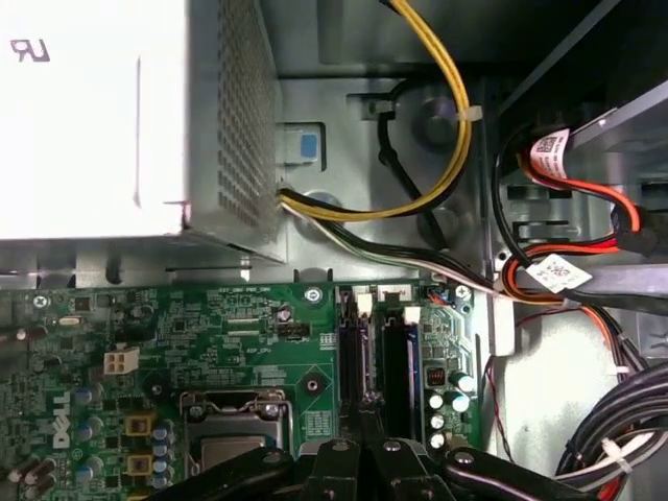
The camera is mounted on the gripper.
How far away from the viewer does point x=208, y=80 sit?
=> about 3.0 inches
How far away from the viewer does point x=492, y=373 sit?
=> about 8.3 inches
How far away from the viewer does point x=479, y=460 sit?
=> about 4.1 inches
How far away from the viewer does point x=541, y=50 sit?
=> about 7.5 inches
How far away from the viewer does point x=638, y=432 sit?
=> about 5.8 inches
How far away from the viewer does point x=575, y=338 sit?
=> about 8.6 inches
